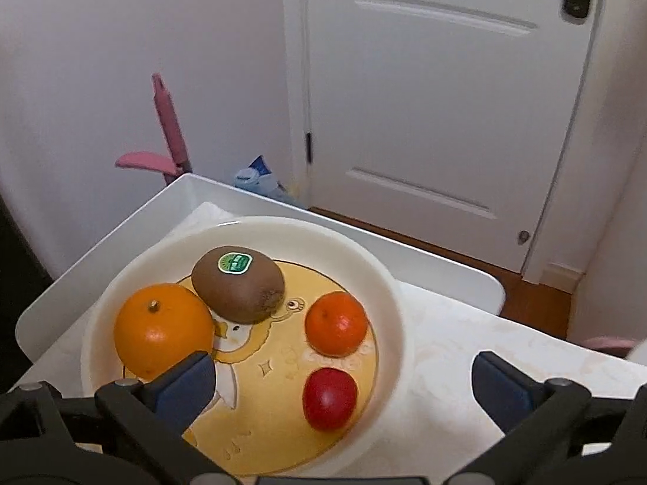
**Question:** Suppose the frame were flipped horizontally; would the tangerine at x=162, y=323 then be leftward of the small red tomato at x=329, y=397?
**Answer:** no

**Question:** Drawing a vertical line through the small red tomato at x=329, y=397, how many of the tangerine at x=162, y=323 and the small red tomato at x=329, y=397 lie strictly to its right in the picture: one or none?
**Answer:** none

